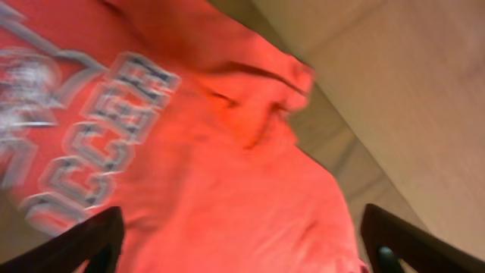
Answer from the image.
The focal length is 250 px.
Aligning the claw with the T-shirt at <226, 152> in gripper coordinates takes 1 centimetre to the left and 5 centimetres down.
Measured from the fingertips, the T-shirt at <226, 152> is 16 centimetres away.
